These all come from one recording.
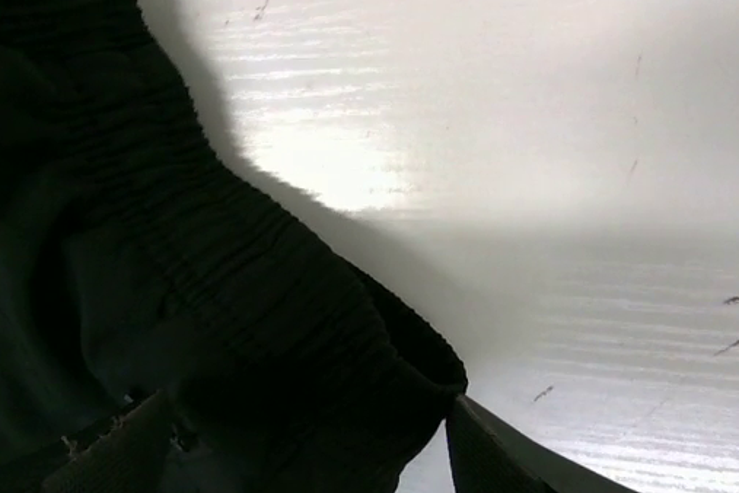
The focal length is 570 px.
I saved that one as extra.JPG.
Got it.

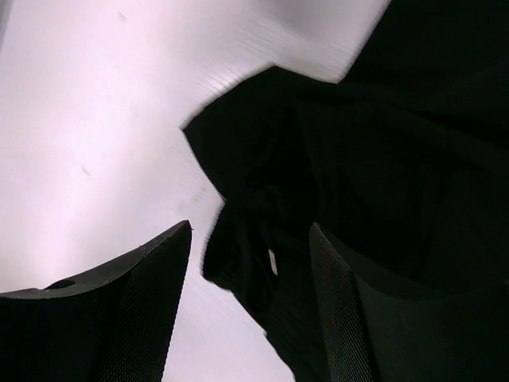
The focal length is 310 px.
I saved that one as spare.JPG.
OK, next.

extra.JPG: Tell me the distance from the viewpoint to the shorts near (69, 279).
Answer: From where the picture was taken, the shorts near (69, 279) are about 17 cm away.
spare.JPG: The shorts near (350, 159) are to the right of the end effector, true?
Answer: Yes
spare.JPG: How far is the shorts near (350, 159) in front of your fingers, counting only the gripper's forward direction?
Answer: The axial distance from the jaws to the shorts near (350, 159) is 9 cm.
